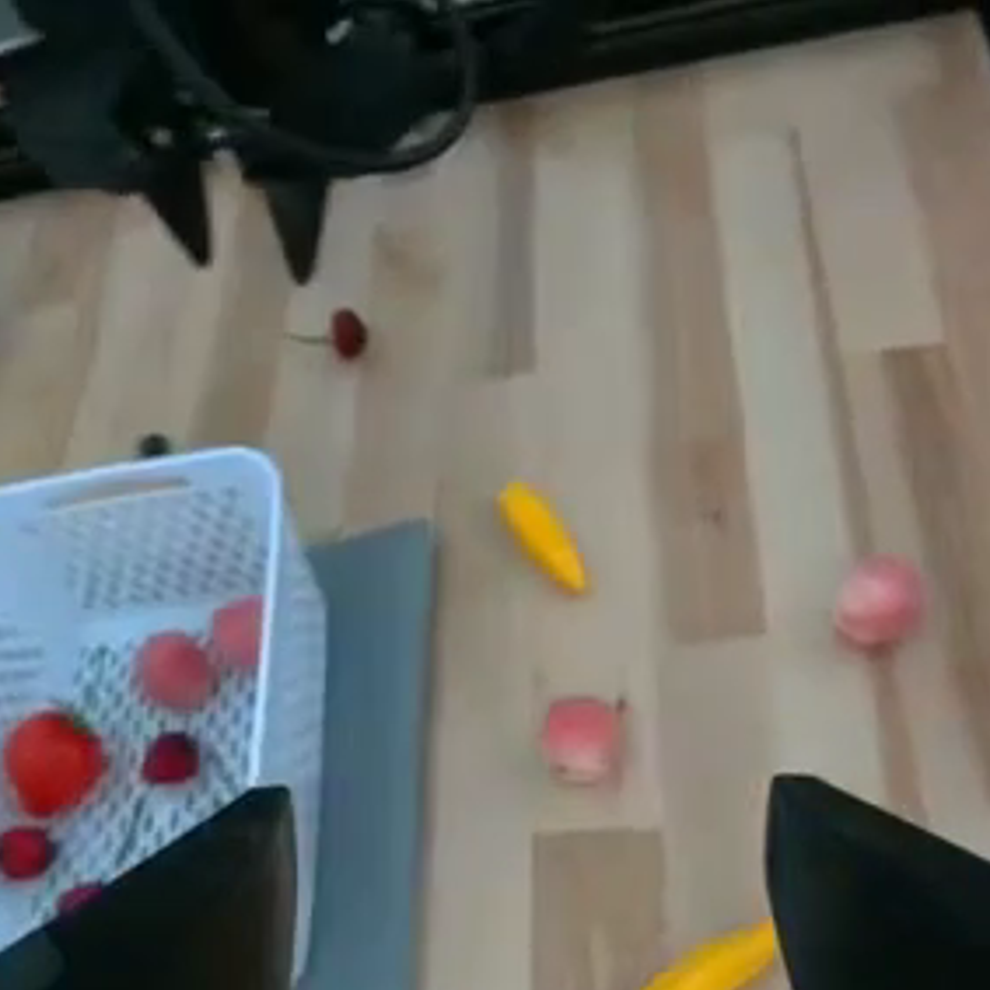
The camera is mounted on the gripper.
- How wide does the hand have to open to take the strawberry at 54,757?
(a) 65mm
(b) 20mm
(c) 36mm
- c
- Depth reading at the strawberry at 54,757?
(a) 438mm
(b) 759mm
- a
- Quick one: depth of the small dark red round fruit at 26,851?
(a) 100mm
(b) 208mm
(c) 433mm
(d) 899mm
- c
